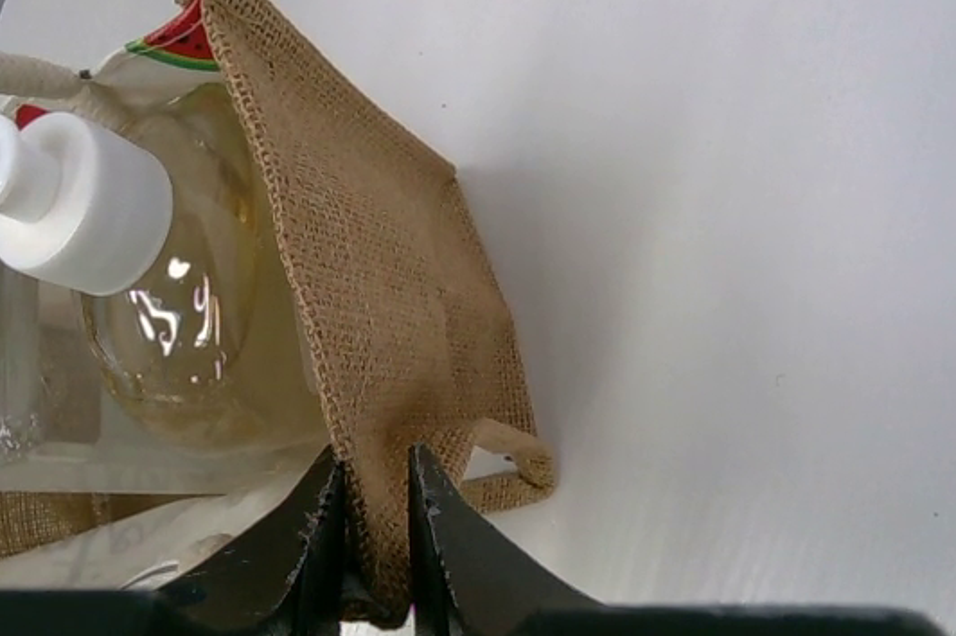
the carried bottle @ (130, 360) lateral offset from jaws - Left: 0.051 m.
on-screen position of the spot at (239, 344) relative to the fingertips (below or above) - Above.
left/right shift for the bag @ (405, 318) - Right: 0.006 m.
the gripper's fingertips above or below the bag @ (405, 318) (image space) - Below.
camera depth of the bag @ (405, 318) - 0.159 m.
